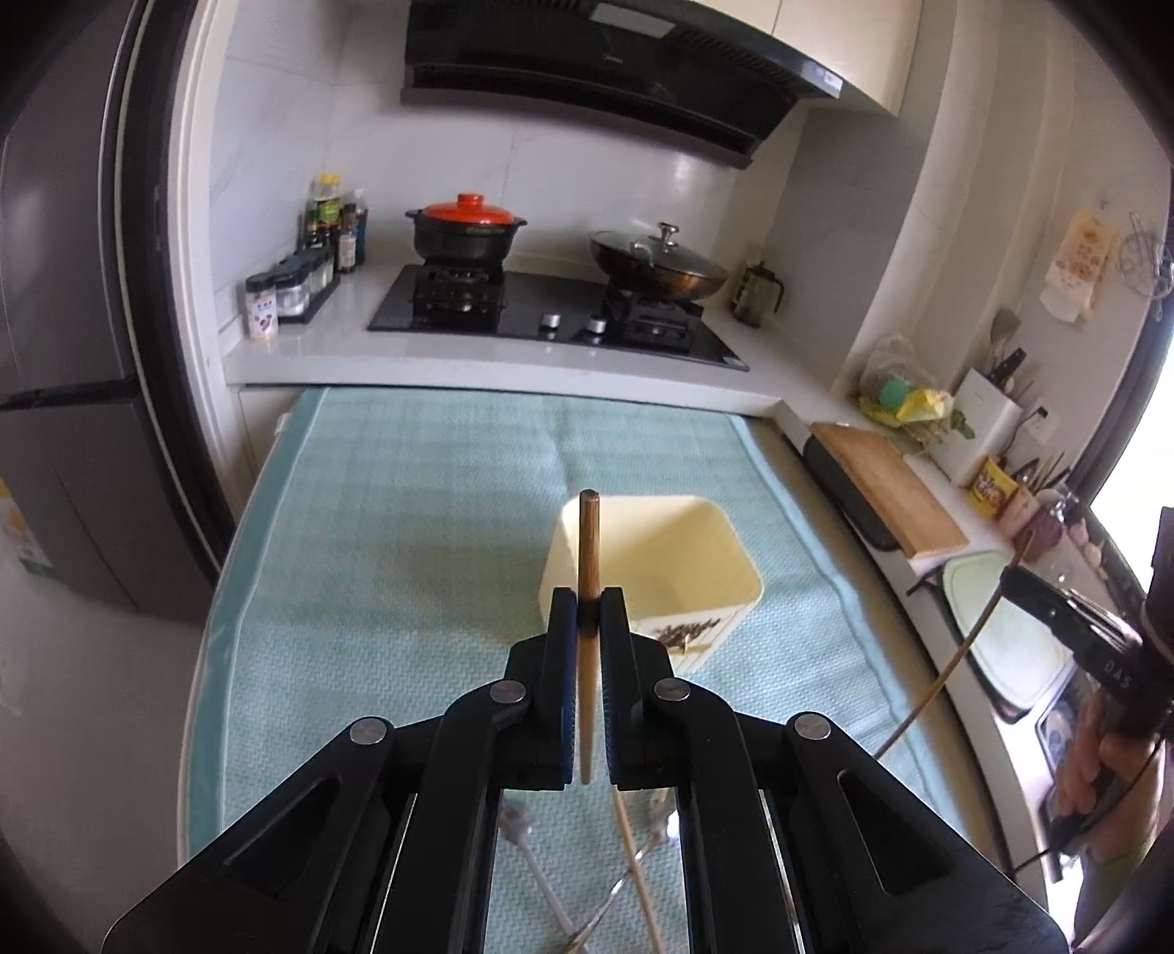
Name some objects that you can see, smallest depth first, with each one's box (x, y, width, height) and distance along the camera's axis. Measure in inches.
metal spoon: [498, 798, 77, 138], 11.1 in
metal spoon: [559, 790, 120, 164], 11.9 in
seasoning jar: [245, 272, 33, 69], 21.9 in
wooden cutting board: [811, 423, 158, 135], 22.7 in
seasoning jar: [274, 262, 36, 57], 25.1 in
seasoning jar: [299, 250, 27, 49], 26.8 in
black pot: [405, 209, 121, 58], 29.5 in
black gas stove: [368, 263, 380, 108], 31.5 in

